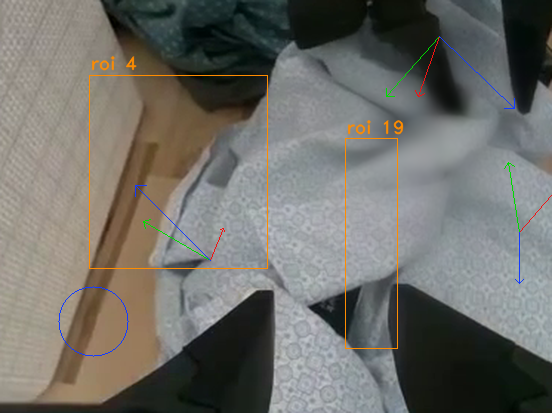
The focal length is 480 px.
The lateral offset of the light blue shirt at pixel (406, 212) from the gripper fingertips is 5 centimetres right.
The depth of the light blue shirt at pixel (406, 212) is 26 centimetres.
